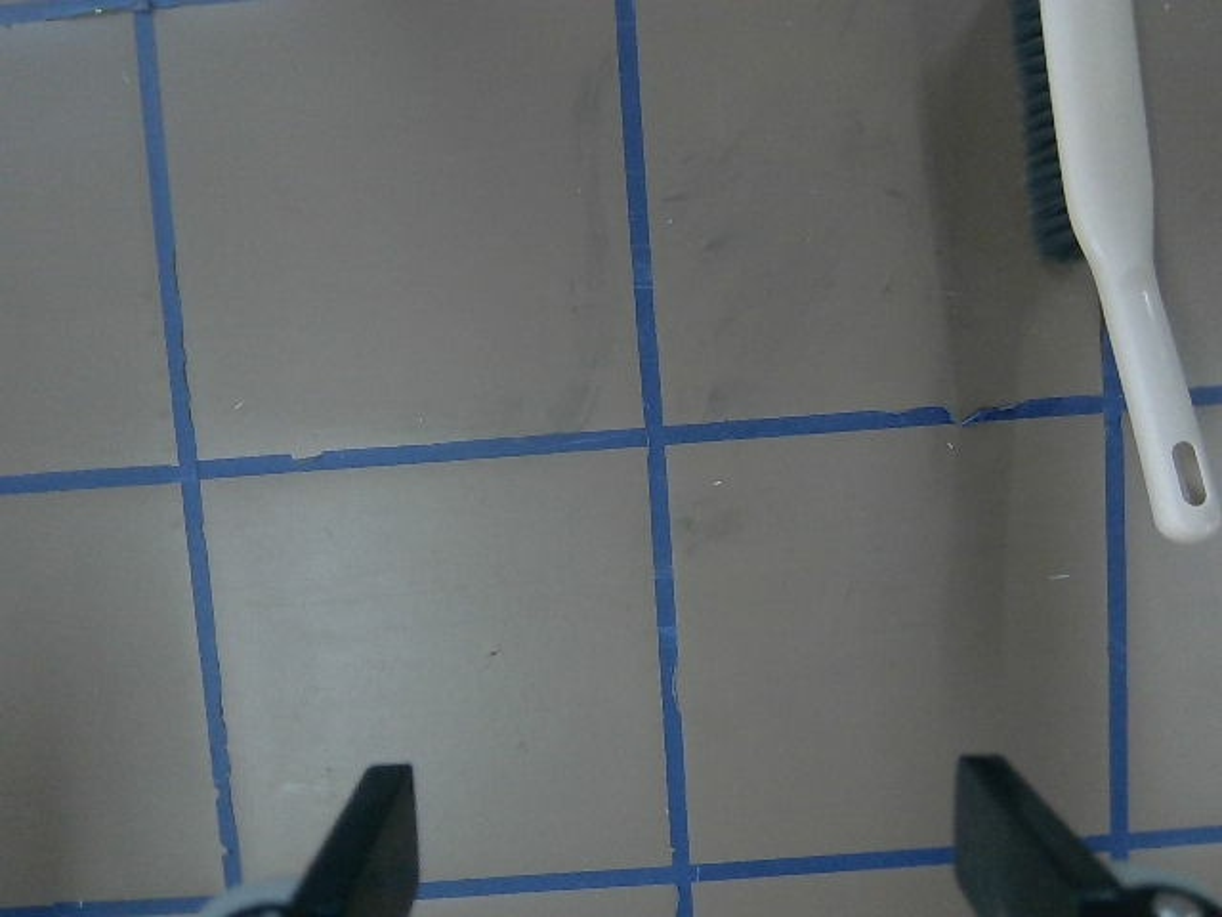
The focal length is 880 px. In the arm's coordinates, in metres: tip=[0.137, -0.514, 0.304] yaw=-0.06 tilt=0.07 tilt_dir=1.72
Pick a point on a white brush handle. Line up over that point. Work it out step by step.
White brush handle: pixel (1089, 33)
Going straight down, the gripper lands at: (648, 554)
Error right in the image ≈ 0.198 m
Error up in the image ≈ 0.239 m
Image right, in the arm's axes = (cos(yaw), sin(yaw)) = (cos(-0.06), sin(-0.06)) = (0.998, -0.060)
Image up, in the arm's axes = (-sin(yaw), cos(yaw)) = (0.060, 0.998)
Move = error right · image right + error up · image up = 0.198 · (0.998, -0.060) + 0.239 · (0.060, 0.998) = (0.212, 0.227) m
Goal = tip + move = (0.137, -0.514) + (0.212, 0.227) = (0.349, -0.287) m
Distance to move = √(0.212² + 0.227²) = 0.311 m
Lined up to begin with (within 0.02 m)? 0.311 ≥ 0.02, so no
